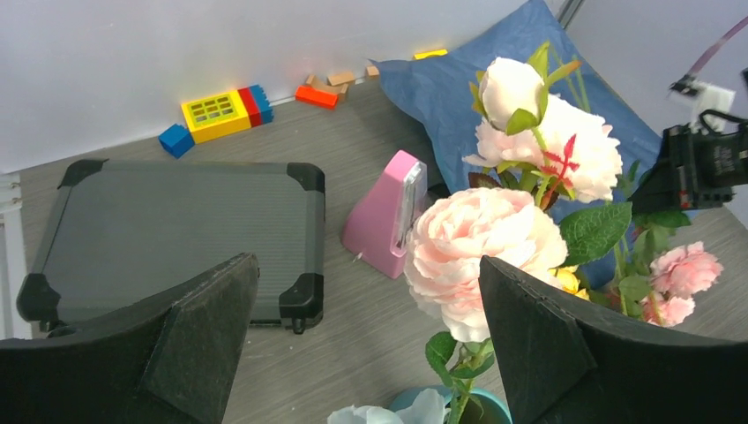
[request] Left/right offset of the grey case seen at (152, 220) with respect to the end effector?
[reply] left: 26.9 cm
[request] how much further does the gripper need to advance to be level with the grey case
[reply] 21.2 cm
[request] Is the pink metronome less than 57 cm from the gripper's fingertips? (Y/N)
[reply] Y
[request] my fingertips and the vase, less than 50 cm apart? (Y/N)
[reply] Y
